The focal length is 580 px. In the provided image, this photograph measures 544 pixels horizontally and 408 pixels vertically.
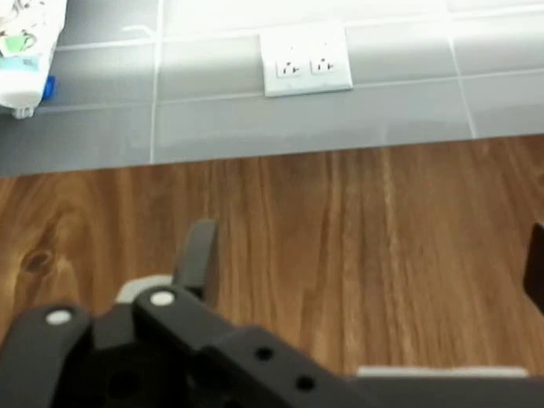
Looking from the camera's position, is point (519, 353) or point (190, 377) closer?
point (190, 377)

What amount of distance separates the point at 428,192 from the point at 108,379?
0.757 ft

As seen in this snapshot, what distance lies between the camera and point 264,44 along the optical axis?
76.8 cm

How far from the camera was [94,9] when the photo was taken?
0.82m

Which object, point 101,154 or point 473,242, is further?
point 101,154

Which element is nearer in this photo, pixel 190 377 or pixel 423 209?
pixel 190 377

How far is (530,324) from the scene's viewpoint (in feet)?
0.92

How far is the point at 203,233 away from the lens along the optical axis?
0.478ft

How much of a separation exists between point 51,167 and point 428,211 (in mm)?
532

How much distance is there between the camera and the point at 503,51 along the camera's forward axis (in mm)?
748

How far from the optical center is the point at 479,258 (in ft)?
0.96

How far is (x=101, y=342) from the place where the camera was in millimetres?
111

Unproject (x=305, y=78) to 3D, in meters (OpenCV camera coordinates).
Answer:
(0.042, -0.162, 0.739)

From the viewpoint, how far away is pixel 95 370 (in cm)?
11.1

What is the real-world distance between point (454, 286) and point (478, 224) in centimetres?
3.7

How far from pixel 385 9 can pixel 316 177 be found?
55.7cm

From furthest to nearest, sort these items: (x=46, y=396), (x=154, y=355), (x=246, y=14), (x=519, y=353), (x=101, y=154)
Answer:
(x=246, y=14) → (x=101, y=154) → (x=519, y=353) → (x=154, y=355) → (x=46, y=396)

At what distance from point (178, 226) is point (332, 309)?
90 millimetres

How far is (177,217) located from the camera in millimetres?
304

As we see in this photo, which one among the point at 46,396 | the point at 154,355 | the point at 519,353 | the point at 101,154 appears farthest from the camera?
the point at 101,154

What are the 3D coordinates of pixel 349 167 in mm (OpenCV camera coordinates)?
(42, -20, 315)

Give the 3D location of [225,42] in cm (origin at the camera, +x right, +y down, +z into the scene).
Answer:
(-6.3, -22.0, 77.6)

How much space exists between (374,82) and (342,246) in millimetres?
482
